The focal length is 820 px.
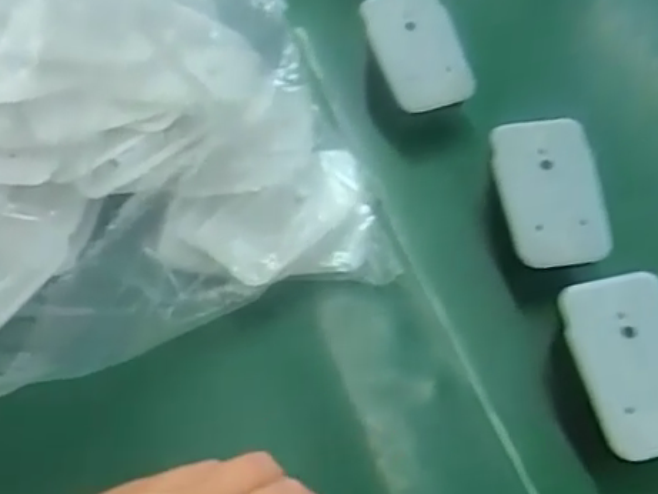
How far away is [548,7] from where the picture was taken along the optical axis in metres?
0.846

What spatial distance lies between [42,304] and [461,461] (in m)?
0.189

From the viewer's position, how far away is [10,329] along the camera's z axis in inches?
13.65

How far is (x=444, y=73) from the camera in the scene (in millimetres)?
416

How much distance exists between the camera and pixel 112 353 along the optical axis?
33.8 centimetres

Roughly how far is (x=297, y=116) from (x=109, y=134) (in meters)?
0.090

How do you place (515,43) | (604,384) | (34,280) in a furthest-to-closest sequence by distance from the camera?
(515,43) > (34,280) > (604,384)

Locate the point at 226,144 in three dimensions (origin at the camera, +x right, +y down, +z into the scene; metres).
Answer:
(-0.045, -0.045, 0.362)

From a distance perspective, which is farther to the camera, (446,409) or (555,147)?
(555,147)

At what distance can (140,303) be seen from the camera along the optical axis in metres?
0.351

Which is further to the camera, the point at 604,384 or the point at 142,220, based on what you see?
the point at 142,220

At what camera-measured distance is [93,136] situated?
0.372m

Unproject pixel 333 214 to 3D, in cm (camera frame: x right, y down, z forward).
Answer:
(0.2, -1.4, 36.2)

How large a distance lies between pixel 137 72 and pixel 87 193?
0.062 meters

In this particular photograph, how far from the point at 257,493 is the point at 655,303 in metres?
0.171

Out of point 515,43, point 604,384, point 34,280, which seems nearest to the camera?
point 604,384

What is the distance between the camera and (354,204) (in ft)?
1.212

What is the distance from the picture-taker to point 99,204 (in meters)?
0.368

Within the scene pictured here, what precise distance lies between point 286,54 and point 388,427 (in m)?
0.166

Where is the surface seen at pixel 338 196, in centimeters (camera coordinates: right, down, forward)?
(0.4, -2.2, 36.5)

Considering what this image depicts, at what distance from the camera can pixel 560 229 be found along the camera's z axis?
1.184 feet

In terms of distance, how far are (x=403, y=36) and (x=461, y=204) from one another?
9.1 centimetres
